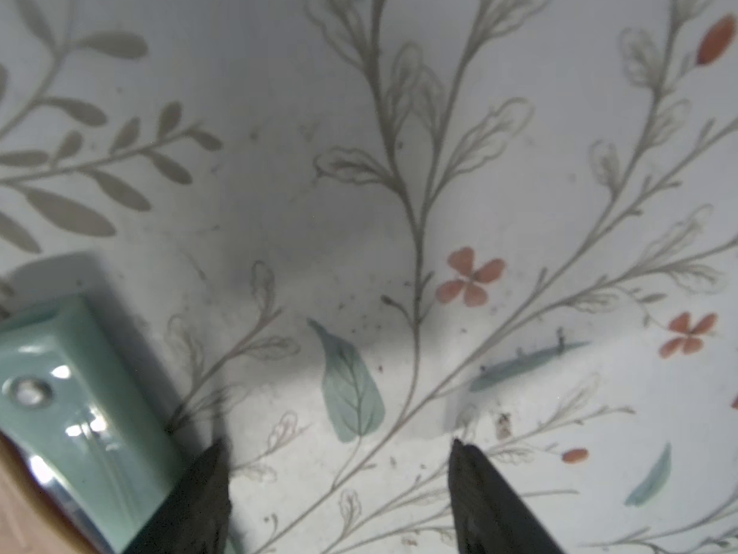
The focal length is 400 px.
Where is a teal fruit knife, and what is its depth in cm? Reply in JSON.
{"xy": [46, 382], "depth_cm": 7.2}
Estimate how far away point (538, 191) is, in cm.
7.9
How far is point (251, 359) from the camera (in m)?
0.09
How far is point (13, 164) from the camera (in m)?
0.06
